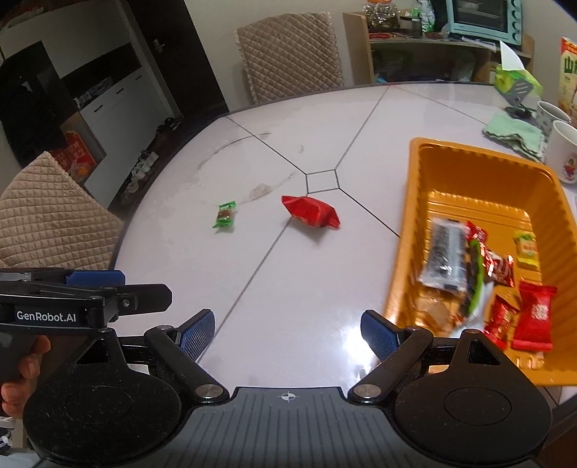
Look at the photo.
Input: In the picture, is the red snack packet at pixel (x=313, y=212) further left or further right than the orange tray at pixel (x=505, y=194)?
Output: Left
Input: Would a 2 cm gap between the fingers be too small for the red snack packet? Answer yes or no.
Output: Yes
